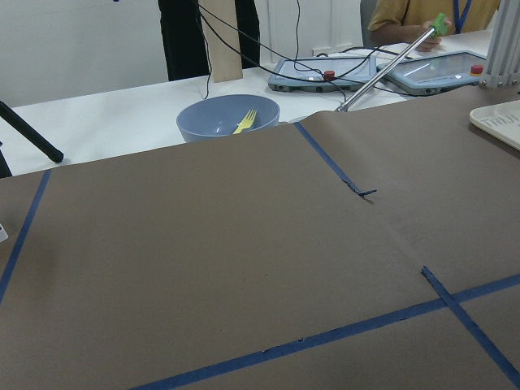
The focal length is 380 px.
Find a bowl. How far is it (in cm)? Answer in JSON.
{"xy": [212, 118], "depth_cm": 77.7}
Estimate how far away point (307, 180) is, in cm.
49.3
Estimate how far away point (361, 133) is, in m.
0.588
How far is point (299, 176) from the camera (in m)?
0.502
